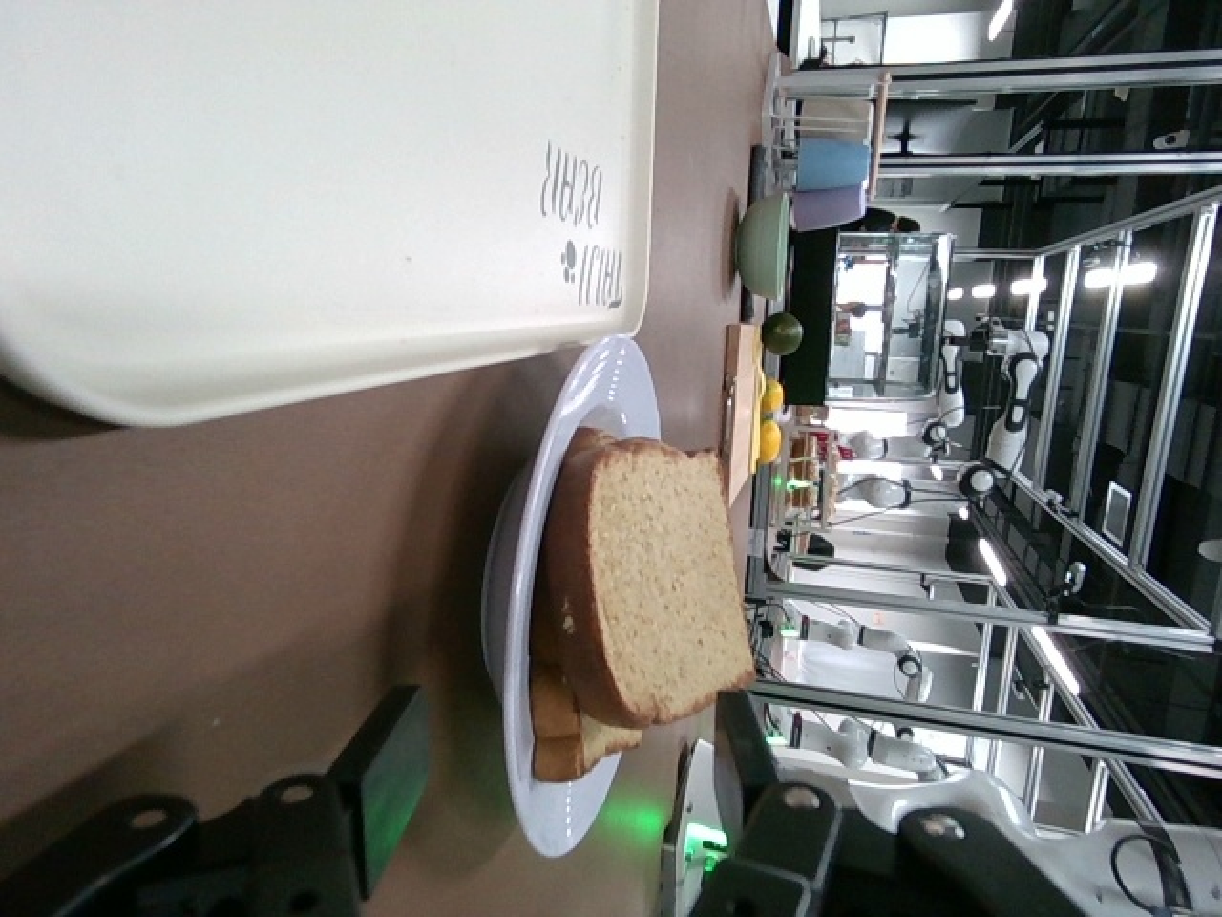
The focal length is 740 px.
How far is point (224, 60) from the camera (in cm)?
14.2
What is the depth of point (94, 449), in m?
0.124
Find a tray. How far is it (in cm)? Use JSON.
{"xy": [273, 201], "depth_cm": 15.7}
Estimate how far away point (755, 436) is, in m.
1.211
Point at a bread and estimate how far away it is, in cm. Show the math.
Location: (638, 554)
Opposite edges: (618, 441), (665, 720)
Apparent span = sqrt((665 - 618)^2 + (720 - 441)^2) = 283 px
Actual span ≈ 10.4 cm
Distance = focal length * actual span / apparent span = 740 * 10.4 / 283 = 27.2 cm
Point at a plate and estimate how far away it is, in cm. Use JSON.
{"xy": [608, 392], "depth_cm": 32.6}
